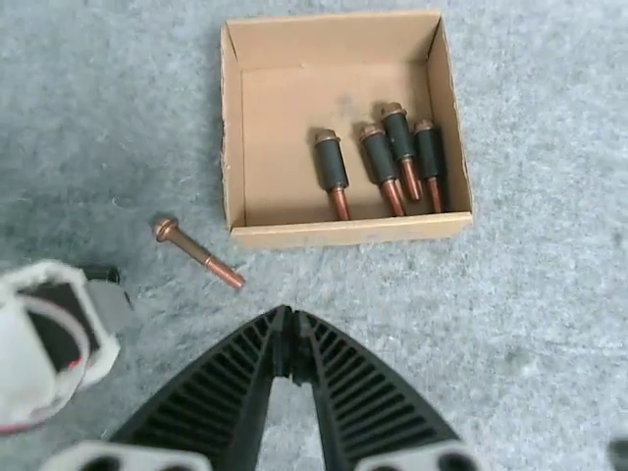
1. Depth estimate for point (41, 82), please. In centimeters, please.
Roughly 35.5 cm from the viewpoint.
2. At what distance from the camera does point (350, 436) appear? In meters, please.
Roughly 0.082 m from the viewpoint.
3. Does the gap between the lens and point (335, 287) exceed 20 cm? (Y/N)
Y
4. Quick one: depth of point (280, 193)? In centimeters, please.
About 32.8 cm.
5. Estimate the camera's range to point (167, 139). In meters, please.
Maybe 0.341 m.
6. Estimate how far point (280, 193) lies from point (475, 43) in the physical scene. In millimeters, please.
About 201 mm apart.
